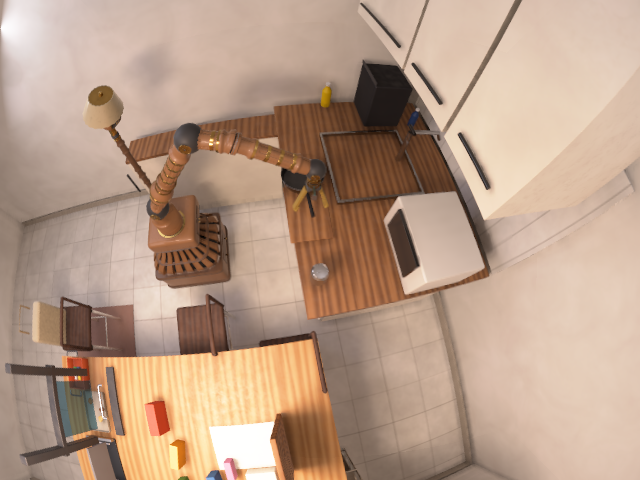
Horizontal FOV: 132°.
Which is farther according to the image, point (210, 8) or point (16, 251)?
point (16, 251)

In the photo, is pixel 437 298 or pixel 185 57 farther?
pixel 437 298

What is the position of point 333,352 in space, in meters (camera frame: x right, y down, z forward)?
(0.109, 0.911, 2.119)

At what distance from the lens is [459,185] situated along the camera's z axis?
172.5cm

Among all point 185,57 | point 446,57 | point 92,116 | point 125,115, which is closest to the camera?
point 446,57

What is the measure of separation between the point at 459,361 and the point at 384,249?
141.4 centimetres

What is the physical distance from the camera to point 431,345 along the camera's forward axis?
2.196m

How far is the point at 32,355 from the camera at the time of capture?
5.411 feet

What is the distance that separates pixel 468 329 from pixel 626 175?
1656 millimetres

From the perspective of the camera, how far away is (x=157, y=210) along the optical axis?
1.391 metres

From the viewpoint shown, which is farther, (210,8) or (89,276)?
(89,276)

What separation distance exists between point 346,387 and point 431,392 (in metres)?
0.771

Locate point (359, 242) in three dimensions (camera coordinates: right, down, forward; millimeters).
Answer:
(219, 14, 1526)

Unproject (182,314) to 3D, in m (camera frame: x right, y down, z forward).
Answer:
(-0.909, 0.492, 1.633)

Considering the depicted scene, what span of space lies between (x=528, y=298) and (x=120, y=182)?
137.07 inches

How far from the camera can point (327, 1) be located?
120.6 centimetres

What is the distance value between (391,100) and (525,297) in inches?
59.98

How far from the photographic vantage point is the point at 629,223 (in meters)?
0.622

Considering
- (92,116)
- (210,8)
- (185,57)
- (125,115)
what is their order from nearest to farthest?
(92,116), (210,8), (185,57), (125,115)

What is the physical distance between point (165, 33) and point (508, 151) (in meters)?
1.816

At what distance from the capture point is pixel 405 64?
95.0cm

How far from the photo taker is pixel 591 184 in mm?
612

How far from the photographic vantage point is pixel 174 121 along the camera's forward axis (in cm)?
181.2
